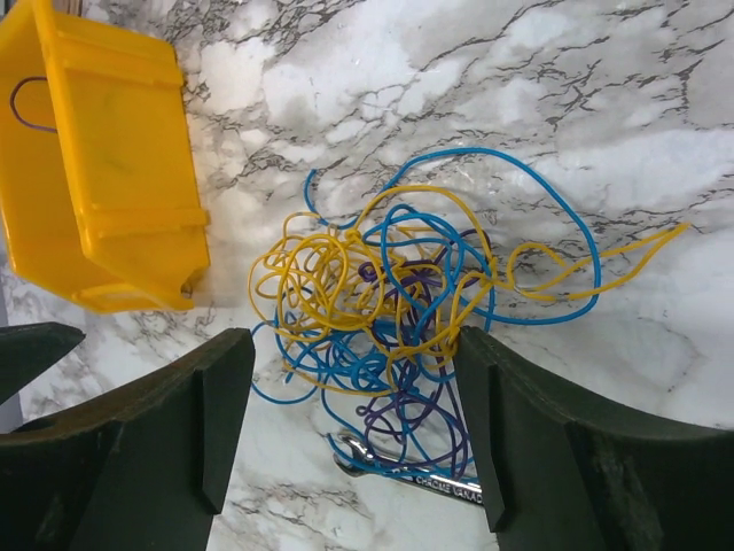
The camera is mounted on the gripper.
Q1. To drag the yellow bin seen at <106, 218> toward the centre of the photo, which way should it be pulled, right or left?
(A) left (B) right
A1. (B) right

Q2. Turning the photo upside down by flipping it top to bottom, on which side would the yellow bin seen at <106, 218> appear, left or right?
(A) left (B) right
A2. (A) left

